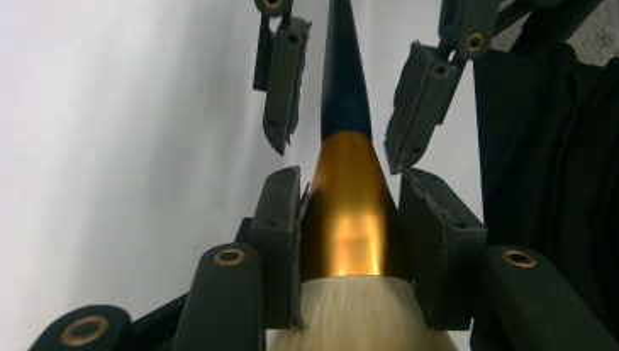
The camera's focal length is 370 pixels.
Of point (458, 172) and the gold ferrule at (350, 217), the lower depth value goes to the gold ferrule at (350, 217).
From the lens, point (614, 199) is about 27 cm away.
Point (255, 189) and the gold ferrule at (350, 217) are 12 cm apart.
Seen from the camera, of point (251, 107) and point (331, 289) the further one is point (251, 107).
